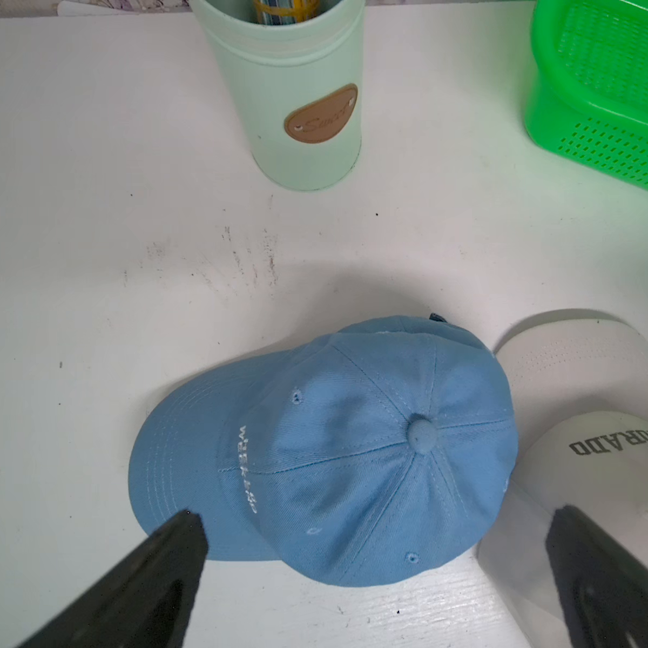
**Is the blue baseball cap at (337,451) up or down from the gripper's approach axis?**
down

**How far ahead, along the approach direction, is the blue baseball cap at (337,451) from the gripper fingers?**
around 8.3 centimeters

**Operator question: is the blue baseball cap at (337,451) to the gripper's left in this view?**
yes

